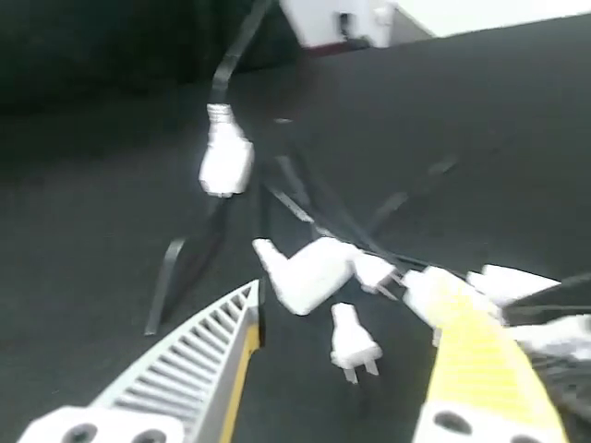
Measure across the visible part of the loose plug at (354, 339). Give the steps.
Actual size ≈ 2.6 cm
Endpoints: (331, 355), (368, 331)
Apparent size = √((368 - 331)² + (355 - 331)²) = 44 px
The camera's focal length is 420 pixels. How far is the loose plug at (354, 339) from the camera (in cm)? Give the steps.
Depth = focal length · actual size / apparent size = 420 · 2.6 / 44 = 24.8 cm
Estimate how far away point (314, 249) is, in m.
0.266
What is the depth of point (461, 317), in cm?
9.8
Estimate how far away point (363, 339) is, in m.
0.238
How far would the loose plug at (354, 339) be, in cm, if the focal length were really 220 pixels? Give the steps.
Depth = focal length · actual size / apparent size = 220 · 2.6 / 44 = 13.0 cm
